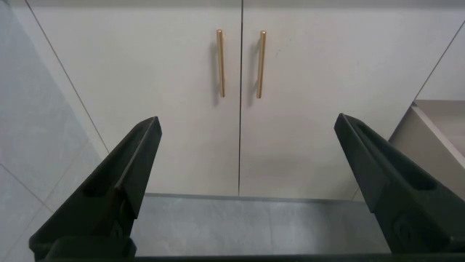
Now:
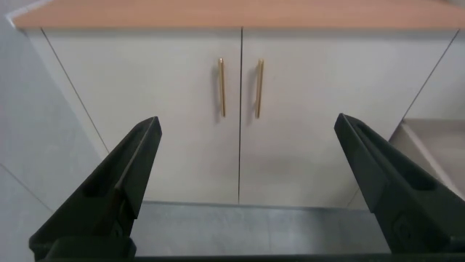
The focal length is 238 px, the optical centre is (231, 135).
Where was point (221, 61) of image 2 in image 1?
[220, 34]
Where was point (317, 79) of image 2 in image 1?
[323, 55]
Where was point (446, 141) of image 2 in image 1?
[459, 126]
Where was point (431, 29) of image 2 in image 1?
out of view
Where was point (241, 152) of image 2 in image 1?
[241, 139]
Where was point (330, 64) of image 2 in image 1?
[337, 38]
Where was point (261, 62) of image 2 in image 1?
[263, 34]
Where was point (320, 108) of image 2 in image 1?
[325, 88]
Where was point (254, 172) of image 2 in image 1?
[255, 161]
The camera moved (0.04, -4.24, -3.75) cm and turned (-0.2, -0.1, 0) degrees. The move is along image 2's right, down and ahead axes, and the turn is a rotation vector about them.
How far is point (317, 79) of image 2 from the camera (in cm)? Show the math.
In image 1: (323, 55)
Lens distortion: small
With the camera's turn undone = (323, 55) rotated by (0.2, 0.1, 0) degrees = (324, 54)
Parallax in y = 54 - 79 = -25 px
Pixels from centre = 54 - 135 = -81 px
Depth = (focal length × move down - pixels from centre × move ahead) / parallax = (238 × (-4.24) - (-81) × (-3.75)) / (-25) = (-1009.12 - 303.75) / (-25) = -1312.87 / (-25) = 52.5 cm
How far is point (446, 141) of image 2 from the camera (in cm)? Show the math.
In image 1: (459, 126)
Lens distortion: small
With the camera's turn undone = (459, 126) rotated by (0.2, 0.1, 0) degrees = (460, 125)
Parallax in y = 125 - 141 = -16 px
Pixels from centre = 125 - 135 = -10 px
Depth = (focal length × move down - pixels from centre × move ahead) / parallax = (238 × (-4.24) - (-10) × (-3.75)) / (-16) = (-1009.12 - 37.5) / (-16) = -1046.62 / (-16) = 65.4 cm
